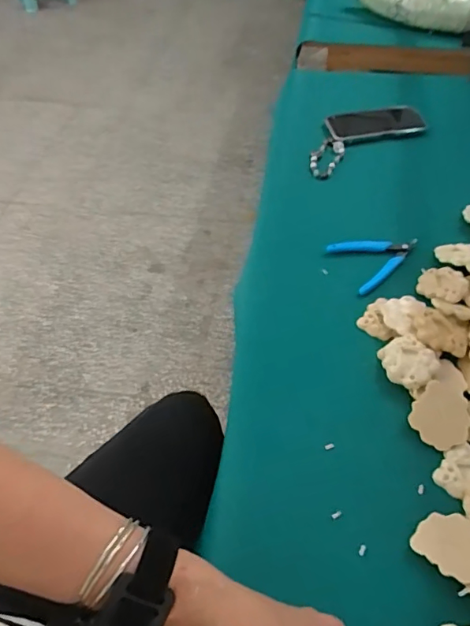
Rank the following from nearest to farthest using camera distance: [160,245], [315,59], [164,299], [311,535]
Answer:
1. [311,535]
2. [315,59]
3. [164,299]
4. [160,245]

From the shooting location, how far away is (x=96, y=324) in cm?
156.2

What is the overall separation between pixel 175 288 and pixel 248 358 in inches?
41.72

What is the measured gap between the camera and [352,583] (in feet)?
1.433

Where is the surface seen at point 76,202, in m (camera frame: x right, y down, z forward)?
(-0.612, -0.427, 1.930)

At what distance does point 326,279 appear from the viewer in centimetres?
65.8

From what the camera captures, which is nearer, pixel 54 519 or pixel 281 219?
pixel 54 519

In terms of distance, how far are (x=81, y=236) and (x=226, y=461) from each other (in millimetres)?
1456

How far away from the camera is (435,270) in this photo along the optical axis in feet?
2.134

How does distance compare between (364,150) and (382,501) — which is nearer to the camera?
(382,501)

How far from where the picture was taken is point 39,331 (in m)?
1.538

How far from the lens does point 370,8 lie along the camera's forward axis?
1.166 meters

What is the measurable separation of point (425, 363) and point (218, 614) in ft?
1.175

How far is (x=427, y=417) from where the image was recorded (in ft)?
1.696

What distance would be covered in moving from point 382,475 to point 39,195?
5.997 ft

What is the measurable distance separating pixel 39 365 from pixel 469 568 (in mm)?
1290

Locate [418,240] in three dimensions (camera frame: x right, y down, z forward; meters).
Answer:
(0.254, -0.101, 0.693)

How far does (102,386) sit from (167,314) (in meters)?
0.296

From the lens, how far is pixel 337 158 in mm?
828

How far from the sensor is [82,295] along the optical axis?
5.335 ft

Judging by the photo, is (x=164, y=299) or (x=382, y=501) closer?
(x=382, y=501)

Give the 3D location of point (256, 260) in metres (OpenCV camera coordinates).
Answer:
(0.030, -0.073, 0.698)

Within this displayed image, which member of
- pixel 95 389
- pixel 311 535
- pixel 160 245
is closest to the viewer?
pixel 311 535
